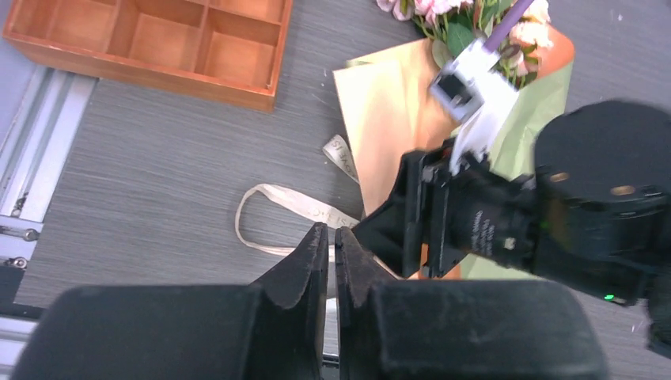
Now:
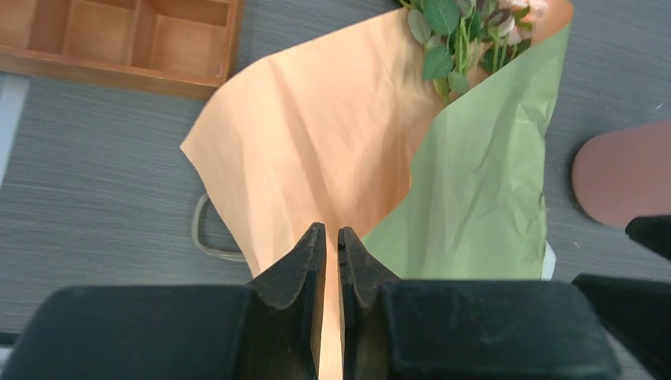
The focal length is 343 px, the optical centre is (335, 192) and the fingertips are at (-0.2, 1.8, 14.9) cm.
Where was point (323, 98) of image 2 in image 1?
[356, 112]
